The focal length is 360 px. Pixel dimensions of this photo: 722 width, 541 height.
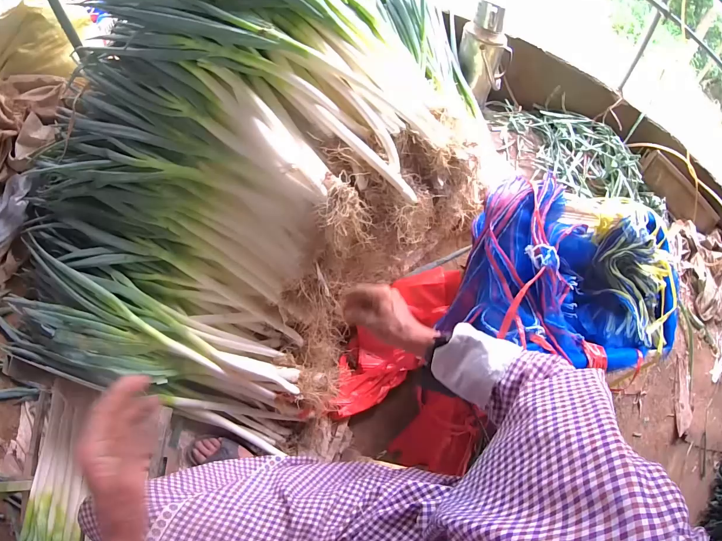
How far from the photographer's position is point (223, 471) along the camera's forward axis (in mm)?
472

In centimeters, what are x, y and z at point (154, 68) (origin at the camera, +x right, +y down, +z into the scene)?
(-47.5, -49.7, 66.8)

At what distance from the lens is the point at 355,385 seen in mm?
826

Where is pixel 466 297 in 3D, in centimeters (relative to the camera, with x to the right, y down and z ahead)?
(22.2, 5.7, 73.5)

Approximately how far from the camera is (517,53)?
40.72 inches

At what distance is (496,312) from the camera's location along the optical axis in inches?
25.52

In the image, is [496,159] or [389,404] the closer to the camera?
[389,404]

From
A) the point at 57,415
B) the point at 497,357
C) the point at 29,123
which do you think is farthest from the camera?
the point at 29,123

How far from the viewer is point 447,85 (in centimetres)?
94.6

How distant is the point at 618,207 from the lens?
0.809 meters

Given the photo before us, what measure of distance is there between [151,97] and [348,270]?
61.9 cm

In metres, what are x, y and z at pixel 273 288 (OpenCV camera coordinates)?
(-0.180, 0.038, 0.733)

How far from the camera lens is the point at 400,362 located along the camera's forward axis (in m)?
0.830

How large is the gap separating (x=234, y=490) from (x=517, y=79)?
1.494 meters

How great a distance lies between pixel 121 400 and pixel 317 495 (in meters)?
0.282

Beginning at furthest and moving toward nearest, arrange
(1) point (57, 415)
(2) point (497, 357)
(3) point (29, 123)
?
(3) point (29, 123) > (1) point (57, 415) > (2) point (497, 357)

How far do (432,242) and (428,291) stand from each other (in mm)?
196

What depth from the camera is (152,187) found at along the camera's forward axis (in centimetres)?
70.6

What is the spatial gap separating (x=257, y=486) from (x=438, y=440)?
21.40 inches

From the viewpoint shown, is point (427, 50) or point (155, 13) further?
point (427, 50)

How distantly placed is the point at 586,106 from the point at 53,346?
6.525 feet

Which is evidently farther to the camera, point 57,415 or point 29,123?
point 29,123

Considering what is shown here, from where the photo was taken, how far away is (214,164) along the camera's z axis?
0.691 m
